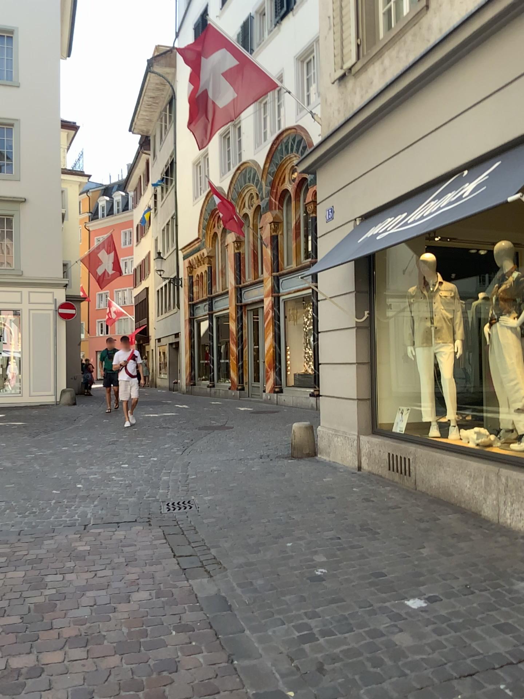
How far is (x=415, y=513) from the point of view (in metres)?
4.68

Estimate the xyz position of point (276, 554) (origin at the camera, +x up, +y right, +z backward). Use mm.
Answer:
(-1387, 84, -3900)

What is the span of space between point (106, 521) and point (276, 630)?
7.25 feet

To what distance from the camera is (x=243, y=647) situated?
107 inches

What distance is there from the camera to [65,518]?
4.74 metres

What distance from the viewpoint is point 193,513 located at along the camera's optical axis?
192 inches

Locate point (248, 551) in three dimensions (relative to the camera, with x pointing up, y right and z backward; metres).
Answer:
(-1.39, -0.10, -3.97)

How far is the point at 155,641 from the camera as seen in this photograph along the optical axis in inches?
108

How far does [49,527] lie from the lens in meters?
4.54

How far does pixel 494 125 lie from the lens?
14.8 feet

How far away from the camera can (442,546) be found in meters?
3.91

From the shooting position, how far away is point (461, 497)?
4797 mm

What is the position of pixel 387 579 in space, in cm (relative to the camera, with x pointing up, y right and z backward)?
(-136, 73, -341)

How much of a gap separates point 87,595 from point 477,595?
2.15m

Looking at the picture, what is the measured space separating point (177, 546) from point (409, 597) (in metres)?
1.69
